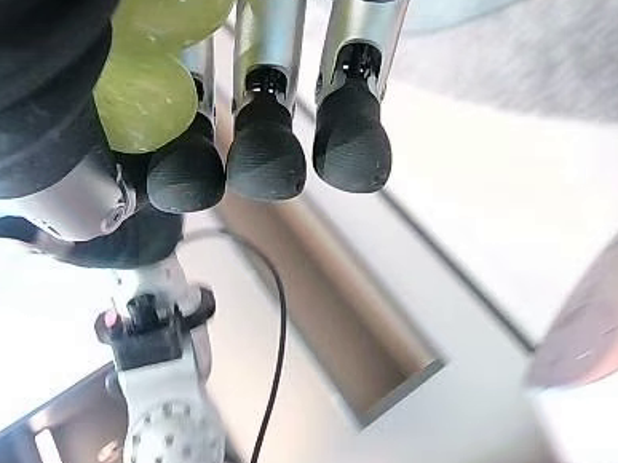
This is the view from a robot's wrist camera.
The spot at (134,446) lies at roughly 28.7cm from the camera.
The spot at (134,446) lies at a distance from the spot at (551,345) of about 22.7cm.
A string stretched from the spot at (130,87) to the spot at (75,29) would measure 3.5cm.
The direct distance between the spot at (384,15) and the spot at (162,146) works out to 5.9cm.
The spot at (75,29) is at a depth of 5.7cm.
Depth comparison of the spot at (551,345) and the spot at (384,15): the farther is the spot at (551,345).
The distance from the camera to the spot at (162,146) is 10.8cm.
The spot at (130,87) sits 9.1cm from the camera.
